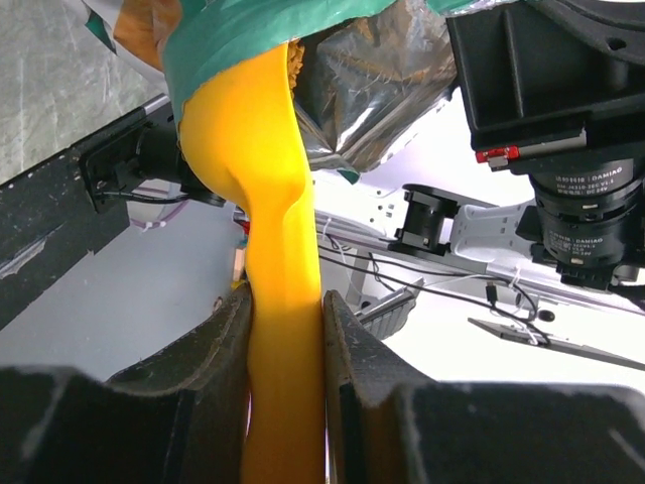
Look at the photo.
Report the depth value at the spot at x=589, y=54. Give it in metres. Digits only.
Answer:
0.192
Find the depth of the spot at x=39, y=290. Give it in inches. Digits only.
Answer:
16.3
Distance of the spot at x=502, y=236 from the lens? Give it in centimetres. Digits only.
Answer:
44.2
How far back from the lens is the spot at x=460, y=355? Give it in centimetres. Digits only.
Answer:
104.5
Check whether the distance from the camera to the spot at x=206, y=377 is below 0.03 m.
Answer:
no
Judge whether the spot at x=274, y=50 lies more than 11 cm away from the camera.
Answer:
yes
